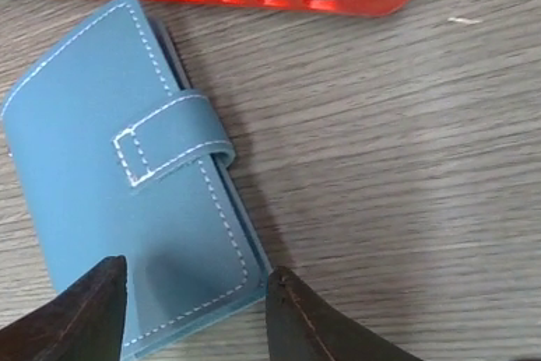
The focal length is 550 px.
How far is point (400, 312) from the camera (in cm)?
15.2
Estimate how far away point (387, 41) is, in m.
0.16
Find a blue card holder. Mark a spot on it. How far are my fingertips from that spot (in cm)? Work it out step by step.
Where the fingertips would meet: pixel (193, 276), depth ≈ 14.9 cm
Blue card holder: pixel (122, 151), depth ≈ 16.6 cm
Ahead = object depth - fingertip depth = 16.6 - 14.9 = 1.7 cm
Right of the fingertips ≈ -2.2 cm
Down from the fingertips ≈ -3.6 cm
Distance = sqrt(ahead^2 + right^2 + down^2) = sqrt(1.7^2 + (-2.2)^2 + (-3.6)^2) = 4.5 cm
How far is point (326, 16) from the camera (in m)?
0.17
